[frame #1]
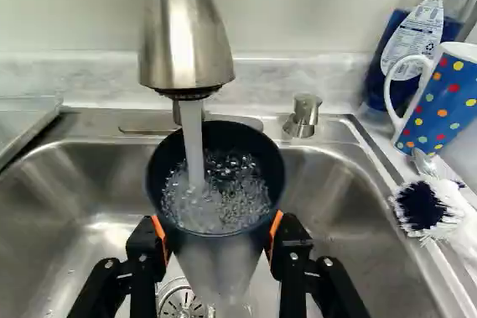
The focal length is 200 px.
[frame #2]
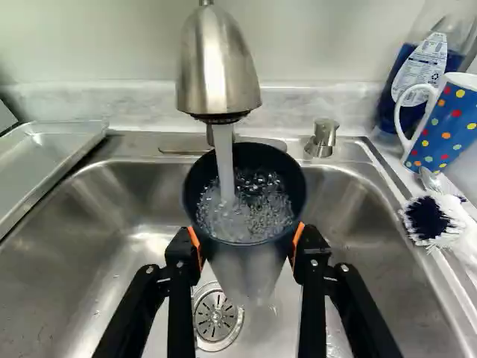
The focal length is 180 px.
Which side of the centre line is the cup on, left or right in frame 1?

right

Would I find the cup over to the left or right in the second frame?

right

